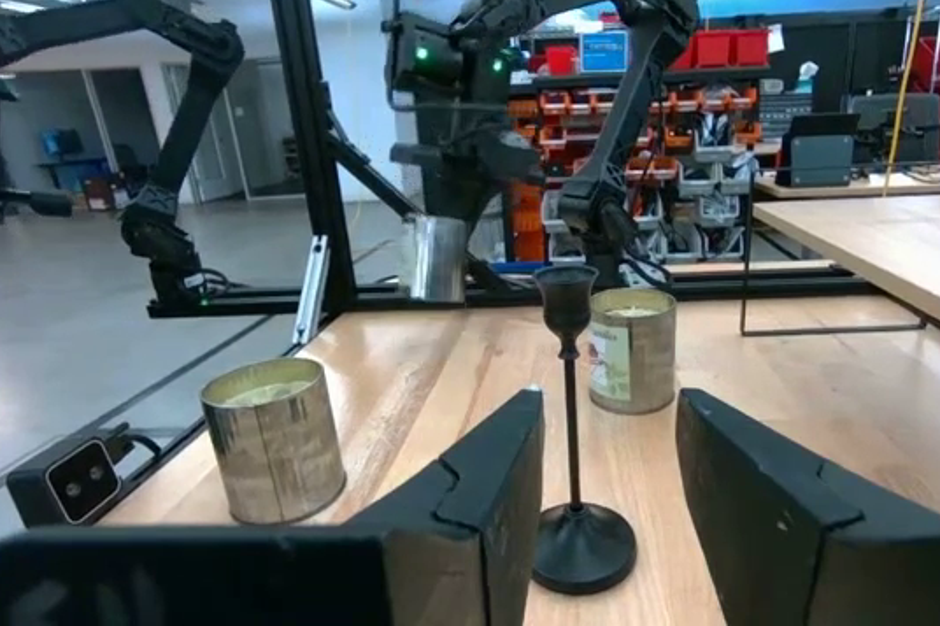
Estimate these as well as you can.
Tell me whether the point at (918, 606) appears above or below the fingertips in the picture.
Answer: below
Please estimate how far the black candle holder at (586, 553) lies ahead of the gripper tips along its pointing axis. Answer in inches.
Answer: roughly 6.0 in
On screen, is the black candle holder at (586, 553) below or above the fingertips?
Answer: below
